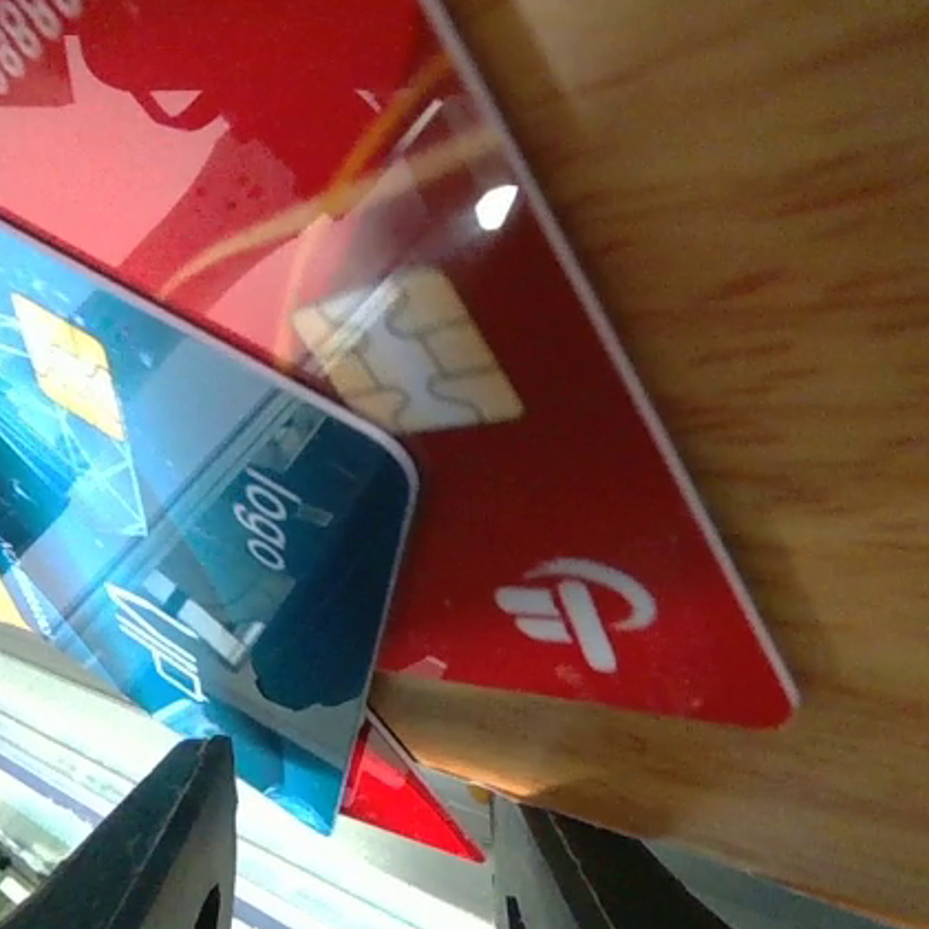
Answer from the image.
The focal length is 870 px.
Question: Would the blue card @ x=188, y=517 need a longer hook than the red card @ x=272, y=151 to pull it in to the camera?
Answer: Yes.

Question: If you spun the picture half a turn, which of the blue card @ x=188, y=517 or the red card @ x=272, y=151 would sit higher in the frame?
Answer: The blue card.

